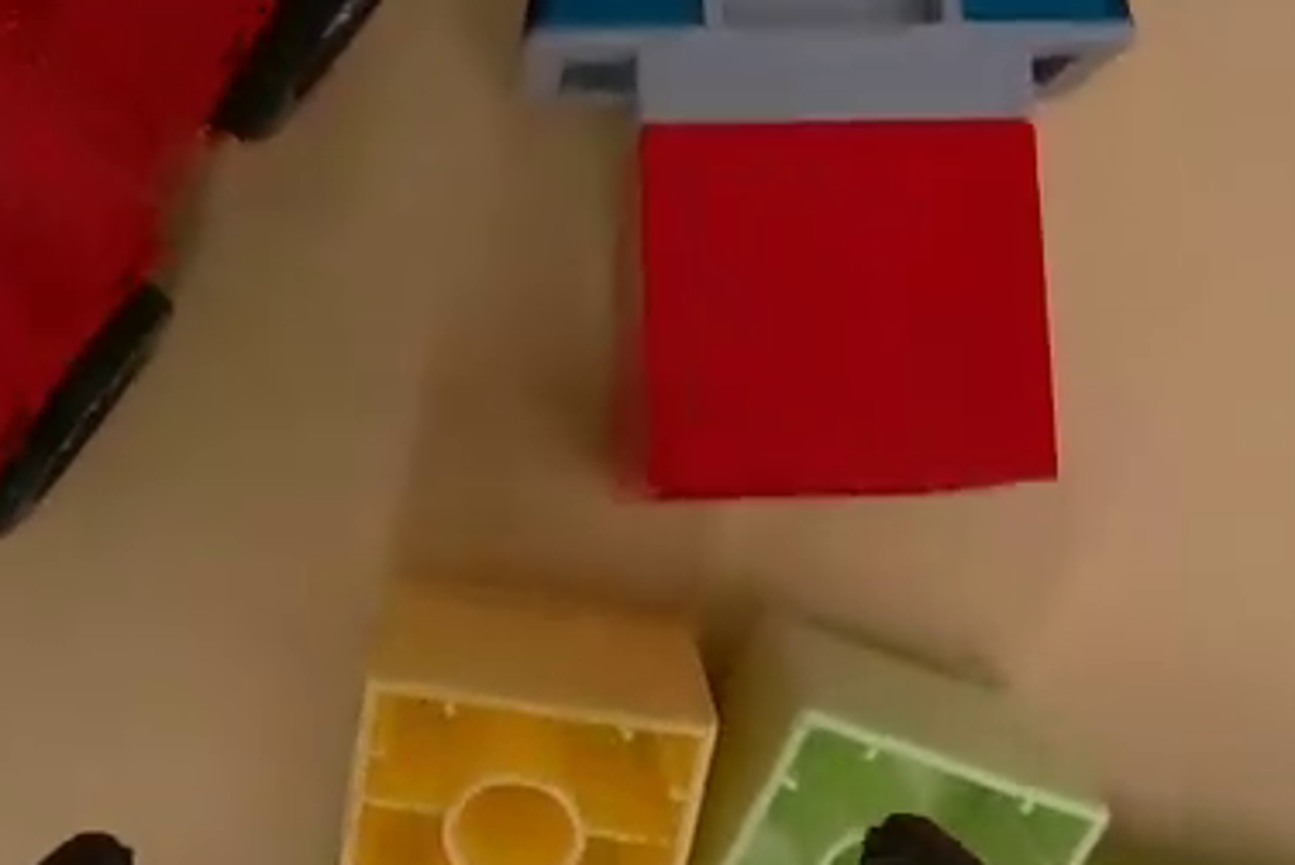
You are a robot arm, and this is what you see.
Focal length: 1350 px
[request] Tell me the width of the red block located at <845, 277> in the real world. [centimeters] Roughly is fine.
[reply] about 3 cm
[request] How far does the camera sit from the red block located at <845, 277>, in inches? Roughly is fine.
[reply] about 4 in
